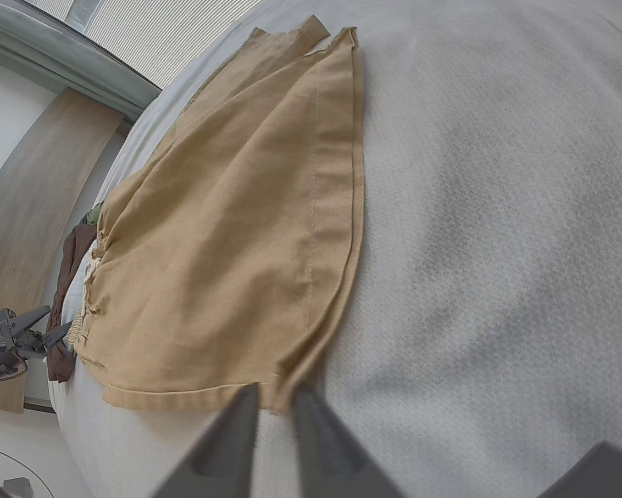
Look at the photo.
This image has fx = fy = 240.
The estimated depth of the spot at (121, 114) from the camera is 98.5 cm.
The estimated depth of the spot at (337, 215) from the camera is 10.7 cm.
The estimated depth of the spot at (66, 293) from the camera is 33.5 cm.
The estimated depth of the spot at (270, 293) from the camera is 10.3 cm.
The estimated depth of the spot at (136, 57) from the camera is 81.2 cm.
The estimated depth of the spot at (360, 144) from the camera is 11.8 cm.
